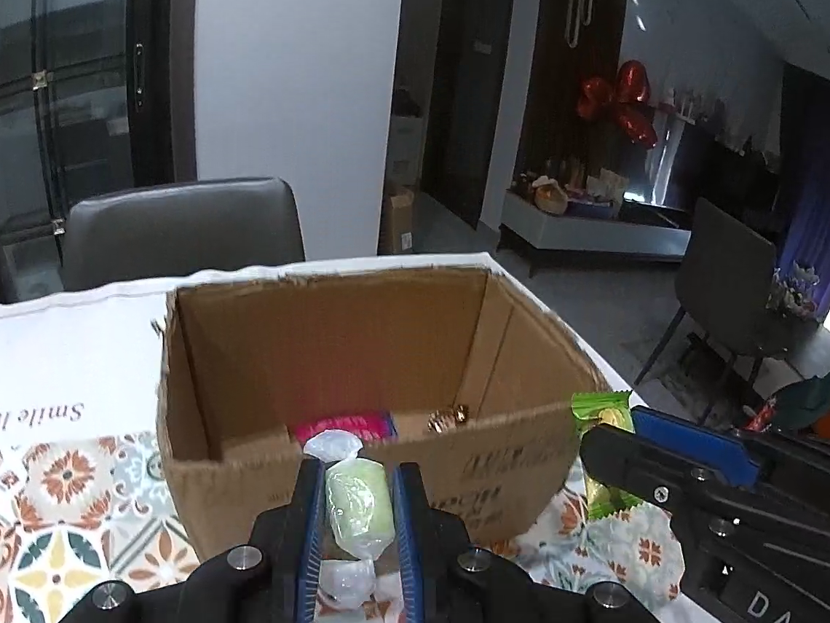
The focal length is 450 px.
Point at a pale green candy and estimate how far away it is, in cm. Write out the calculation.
Position in the image: (357, 483)
Edge pixels: (353, 457), (366, 559)
Size in pixels = √((366 − 353)² + (559 − 457)²) = 103 px
Real size ≈ 2.9 cm
Depth = focal length × real size ÷ size in pixels = 450 × 2.9 ÷ 103 = 12.7 cm
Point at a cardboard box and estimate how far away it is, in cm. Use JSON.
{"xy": [261, 358], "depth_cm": 31.2}
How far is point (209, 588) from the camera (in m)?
0.069
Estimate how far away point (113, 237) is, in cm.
57.3
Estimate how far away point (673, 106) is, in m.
2.103
